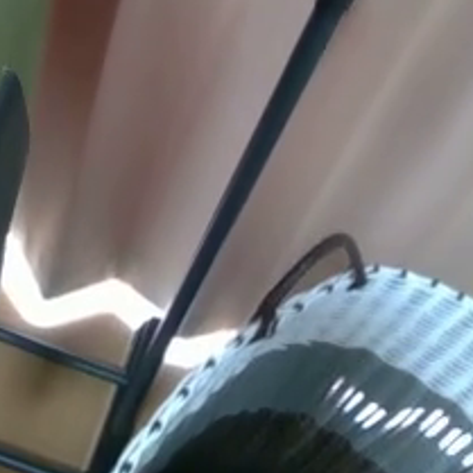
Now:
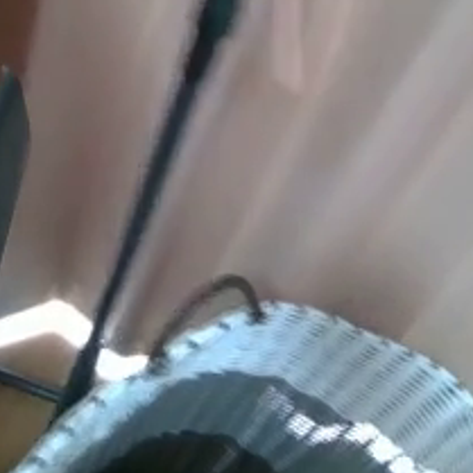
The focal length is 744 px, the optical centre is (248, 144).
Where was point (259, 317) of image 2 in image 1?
[359, 282]
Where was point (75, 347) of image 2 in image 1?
[131, 328]
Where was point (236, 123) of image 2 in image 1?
[330, 81]
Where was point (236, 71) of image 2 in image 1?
hidden
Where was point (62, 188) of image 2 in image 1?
[135, 156]
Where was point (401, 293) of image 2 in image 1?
out of view
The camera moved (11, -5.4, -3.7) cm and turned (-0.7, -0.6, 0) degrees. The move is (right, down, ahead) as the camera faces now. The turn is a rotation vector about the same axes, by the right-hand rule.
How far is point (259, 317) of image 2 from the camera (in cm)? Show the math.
In image 1: (359, 282)
Lens distortion: small
Corrected for the turn = (359, 282) rotated by (0.7, 0.6, 0) degrees = (367, 273)
Shift in x = 367 − 259 = 108 px
Pixels from centre = 367 − 248 = 119 px
Depth = (focal length × move right − pixels from centre × move ahead) ÷ shift = (744 × 11 − 119 × (-3.7)) ÷ 108 = (8184 − (-440.3)) ÷ 108 = 8624.3 ÷ 108 = 79.9 cm
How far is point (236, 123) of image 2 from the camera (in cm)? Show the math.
In image 1: (330, 81)
Lens distortion: small
Corrected for the turn = (330, 81) rotated by (0.7, 0.6, 0) degrees = (338, 72)
Shift in x = 338 − 236 = 102 px
Pixels from centre = 338 − 248 = 90 px
Depth = (focal length × move right − pixels from centre × move ahead) ÷ shift = (744 × 11 − 90 × (-3.7)) ÷ 102 = (8184 − (-333)) ÷ 102 = 8517 ÷ 102 = 83.5 cm
